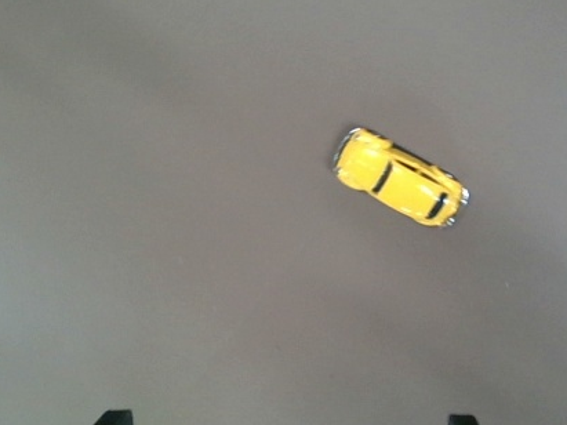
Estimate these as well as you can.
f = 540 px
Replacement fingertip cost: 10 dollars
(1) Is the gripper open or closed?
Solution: The gripper is open, with its two tips well apart.
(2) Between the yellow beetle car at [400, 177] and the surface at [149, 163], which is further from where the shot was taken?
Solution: The surface at [149, 163].
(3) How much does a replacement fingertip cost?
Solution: A replacement fingertip costs 10 dollars.
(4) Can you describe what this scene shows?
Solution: A small yellow toy car with a rounded body lies at an angle on a plain grey-brown surface, right of centre. The rest of the surface is almost empty. Two dark gripper tips poke in at the bottom edge of the view.
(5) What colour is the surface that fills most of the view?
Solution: Grey-brown
